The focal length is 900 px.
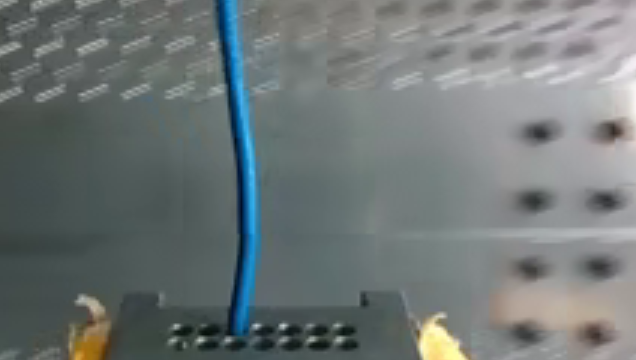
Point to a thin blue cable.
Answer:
[235, 76]

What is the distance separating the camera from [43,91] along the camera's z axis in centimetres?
40.7

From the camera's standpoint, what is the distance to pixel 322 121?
40.7 cm

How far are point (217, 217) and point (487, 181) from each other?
12.2cm

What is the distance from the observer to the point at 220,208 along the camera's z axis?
41.3 centimetres

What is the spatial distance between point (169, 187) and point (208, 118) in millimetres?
37

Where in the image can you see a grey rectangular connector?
[262, 352]

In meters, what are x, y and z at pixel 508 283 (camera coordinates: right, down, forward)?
(0.086, 0.047, 0.416)

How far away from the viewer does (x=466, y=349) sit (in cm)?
41.9

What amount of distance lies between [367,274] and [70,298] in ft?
0.462

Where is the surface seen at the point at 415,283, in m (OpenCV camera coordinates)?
(0.045, 0.048, 0.416)

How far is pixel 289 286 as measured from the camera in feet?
1.368

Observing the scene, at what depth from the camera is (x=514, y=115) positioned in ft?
1.333

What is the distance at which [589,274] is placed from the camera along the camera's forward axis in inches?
16.32

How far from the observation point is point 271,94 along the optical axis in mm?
406

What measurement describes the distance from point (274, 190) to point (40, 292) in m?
0.122
